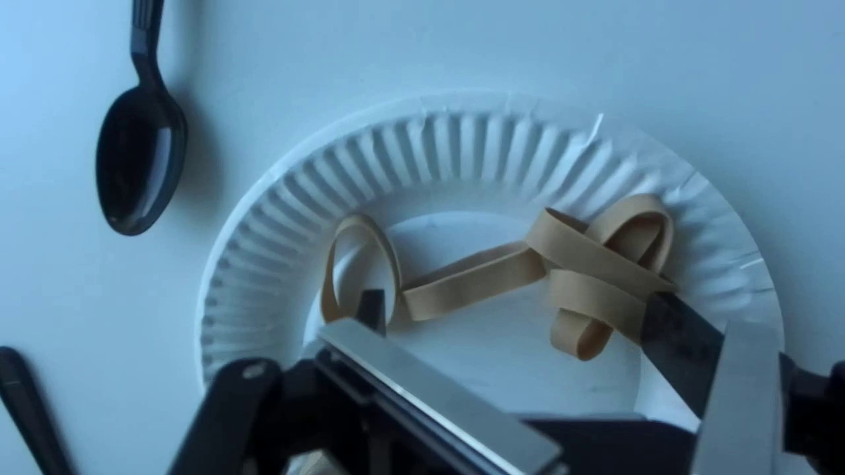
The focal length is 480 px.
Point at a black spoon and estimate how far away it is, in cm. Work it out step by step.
Location: (135, 161)
Edges: (107, 112), (186, 124)
Span in the image = √((186 - 107)² + (124 - 112)²) = 80 px
Physical span ≈ 3.2 cm
Distance from the camera = focal length · physical span / span in the image = 480 · 3.2 / 80 = 19.2 cm
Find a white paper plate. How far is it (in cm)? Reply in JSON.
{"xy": [462, 141], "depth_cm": 16.7}
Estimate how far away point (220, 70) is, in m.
0.182
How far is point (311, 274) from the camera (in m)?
0.198
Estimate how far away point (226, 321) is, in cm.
19.7
